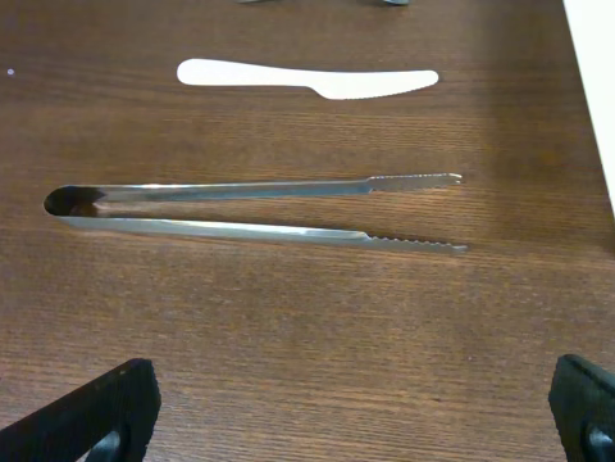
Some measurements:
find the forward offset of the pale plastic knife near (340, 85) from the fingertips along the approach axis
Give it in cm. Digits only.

21

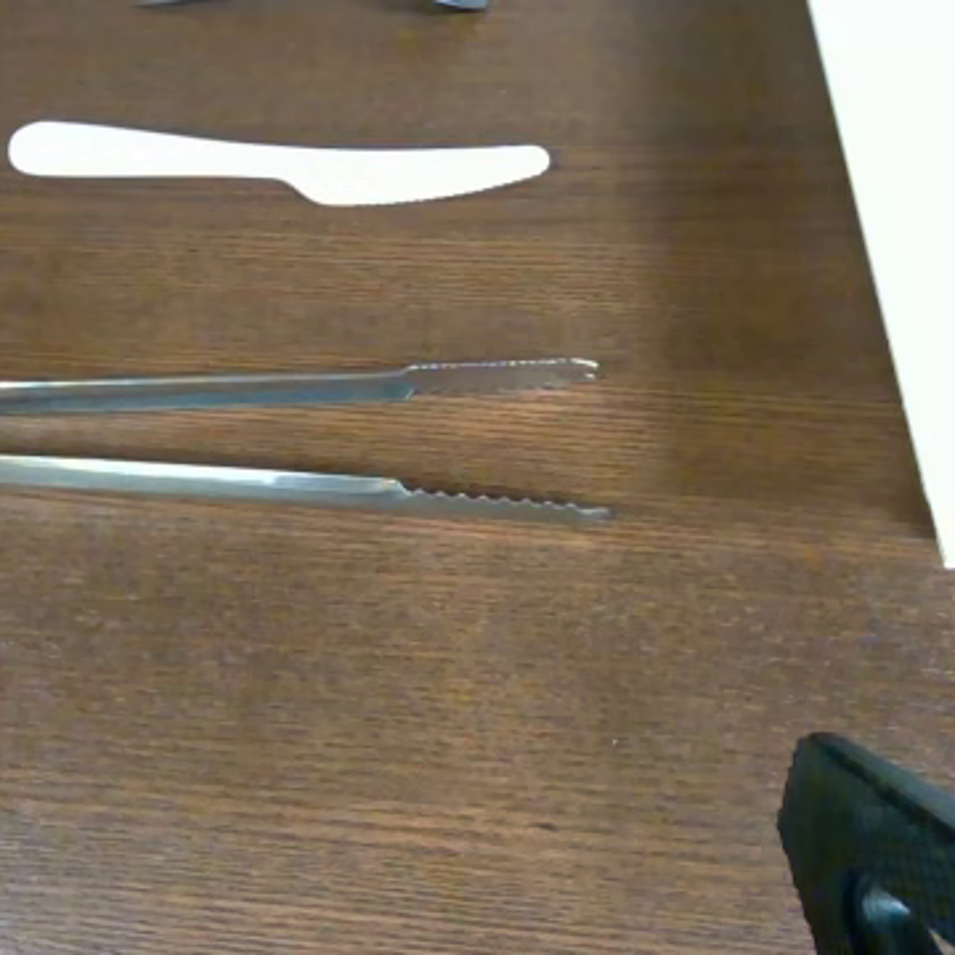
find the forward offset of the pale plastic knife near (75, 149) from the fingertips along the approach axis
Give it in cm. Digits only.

23

